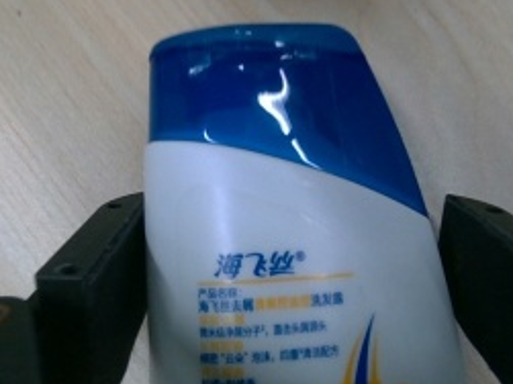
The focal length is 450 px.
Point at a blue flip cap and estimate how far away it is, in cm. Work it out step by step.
Location: (266, 90)
Edge pixels: (152, 58), (395, 124)
Apparent span = sqrt((395 - 152)^2 + (124 - 58)^2) = 252 px
True span: about 4.7 cm
Depth = focal length * true span / apparent span = 450 * 4.7 / 252 = 8.4 cm
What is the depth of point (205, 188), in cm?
7.5
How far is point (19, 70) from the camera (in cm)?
11.3
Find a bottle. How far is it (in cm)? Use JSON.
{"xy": [303, 331], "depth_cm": 7.1}
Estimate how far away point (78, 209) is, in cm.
10.8
